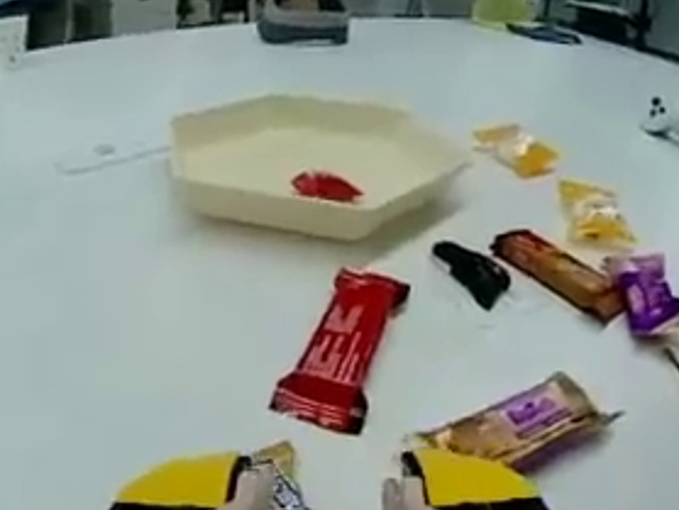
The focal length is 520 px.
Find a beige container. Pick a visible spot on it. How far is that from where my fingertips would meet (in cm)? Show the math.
Where the fingertips would meet: pixel (305, 411), depth ≈ 12.4 cm
Beige container: pixel (238, 152), depth ≈ 38.2 cm
Ahead = object depth − fingertip depth = 38.2 − 12.4 = 25.8 cm
Right of the fingertips ≈ -5.5 cm
Down from the fingertips ≈ -9.5 cm
Distance = √(ahead² + right² + down²) = √(25.8² + (-5.5)² + (-9.5)²) = 28.0 cm
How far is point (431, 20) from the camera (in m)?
1.543
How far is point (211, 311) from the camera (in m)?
0.231
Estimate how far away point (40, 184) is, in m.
0.317
